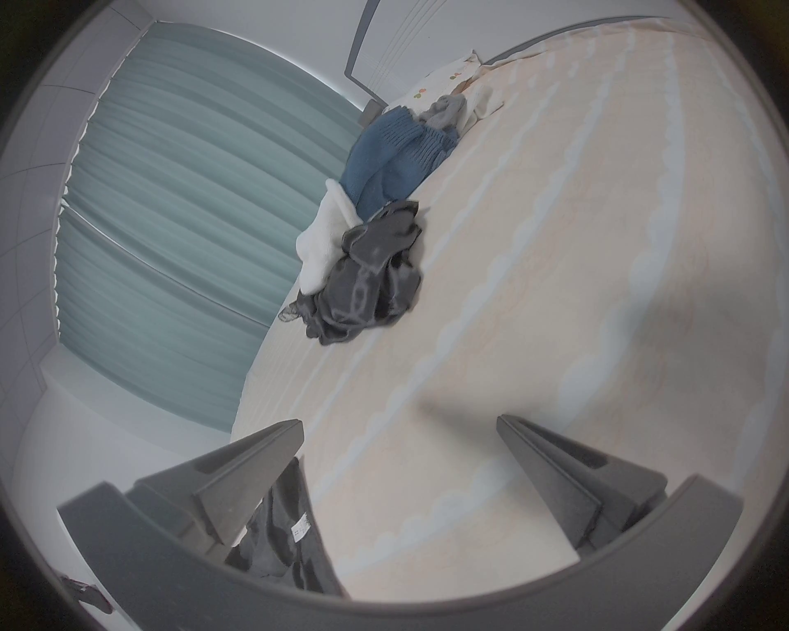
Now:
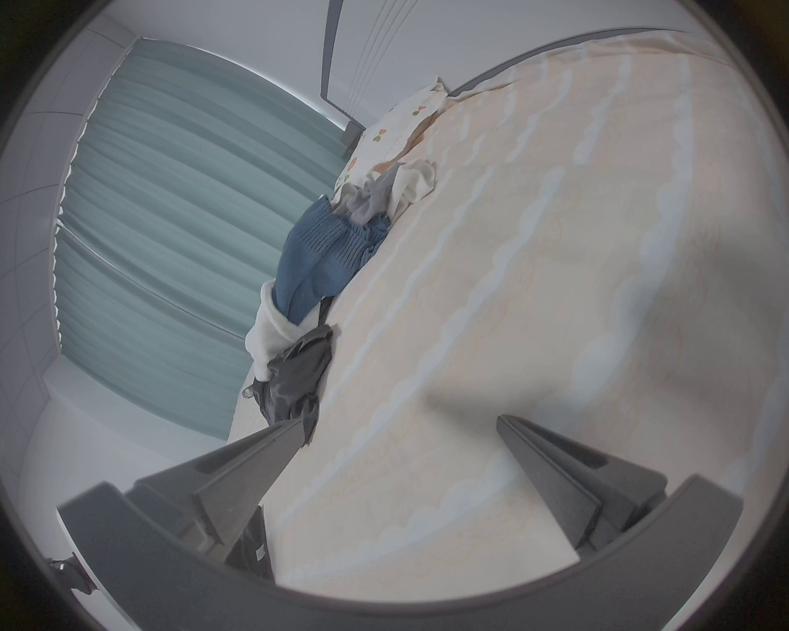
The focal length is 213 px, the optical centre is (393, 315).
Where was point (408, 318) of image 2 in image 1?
[531, 149]
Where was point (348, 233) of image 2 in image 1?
[424, 136]
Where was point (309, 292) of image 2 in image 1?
[379, 189]
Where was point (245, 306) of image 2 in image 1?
[255, 286]
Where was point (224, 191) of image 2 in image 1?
[240, 165]
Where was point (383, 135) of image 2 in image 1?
[423, 93]
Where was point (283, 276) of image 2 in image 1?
[358, 161]
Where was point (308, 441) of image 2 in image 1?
[411, 308]
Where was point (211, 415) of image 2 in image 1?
[214, 405]
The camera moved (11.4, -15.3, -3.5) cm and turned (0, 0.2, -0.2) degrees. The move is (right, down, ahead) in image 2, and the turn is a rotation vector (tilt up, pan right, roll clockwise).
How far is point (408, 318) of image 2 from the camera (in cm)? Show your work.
Same point in image 1: (531, 149)
Lens distortion: too large to triangulate
Estimated depth ≈ 17.6 cm
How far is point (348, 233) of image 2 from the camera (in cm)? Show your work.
Same point in image 1: (424, 136)
Lens distortion: too large to triangulate
Estimated depth ≈ 30.1 cm
